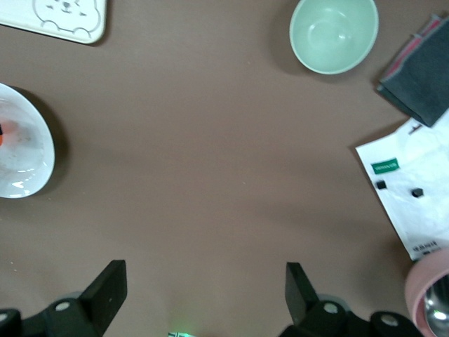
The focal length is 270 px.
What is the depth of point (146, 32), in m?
0.455
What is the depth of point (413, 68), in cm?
41.3
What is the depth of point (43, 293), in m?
0.649
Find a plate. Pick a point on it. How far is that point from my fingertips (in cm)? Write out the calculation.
Where the fingertips would meet: pixel (208, 268), depth ≈ 16.4 cm
Plate: pixel (27, 149), depth ≈ 53.1 cm
Forward = object depth - fingertip depth = 53.1 - 16.4 = 36.7 cm
Right of the fingertips ≈ -38.3 cm
Down from the fingertips ≈ -10.0 cm
Straight-line distance = √(forward² + right² + down²) = √(36.7² + (-38.3)² + (-10.0)²) = 54.0 cm
